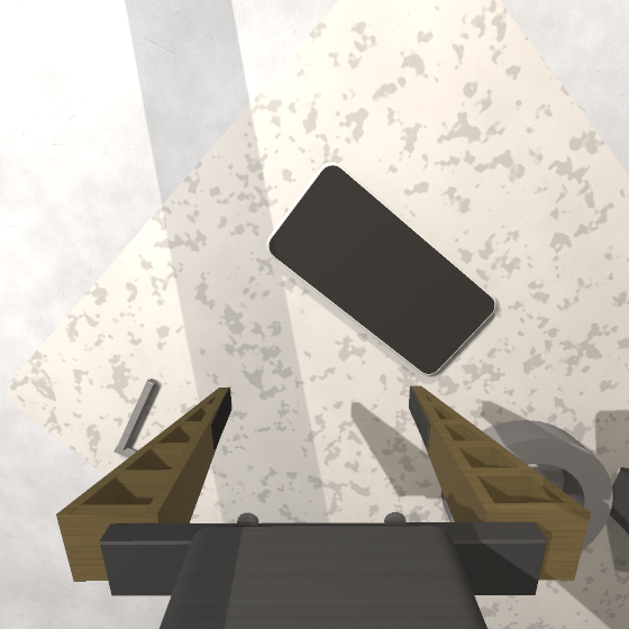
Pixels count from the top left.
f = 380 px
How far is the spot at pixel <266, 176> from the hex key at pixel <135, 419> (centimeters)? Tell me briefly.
About 19.8 cm.

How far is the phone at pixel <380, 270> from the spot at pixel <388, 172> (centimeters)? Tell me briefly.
About 6.1 cm.

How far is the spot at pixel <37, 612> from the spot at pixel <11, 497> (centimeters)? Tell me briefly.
About 12.4 cm.

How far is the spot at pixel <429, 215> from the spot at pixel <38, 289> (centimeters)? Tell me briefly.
About 27.1 cm.

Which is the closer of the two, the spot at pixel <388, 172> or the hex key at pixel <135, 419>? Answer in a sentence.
That's the spot at pixel <388, 172>.

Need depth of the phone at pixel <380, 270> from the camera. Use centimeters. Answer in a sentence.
That's 24.6 cm.

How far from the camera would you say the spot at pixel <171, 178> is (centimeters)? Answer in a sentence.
The camera is 24.2 cm from the spot at pixel <171, 178>.

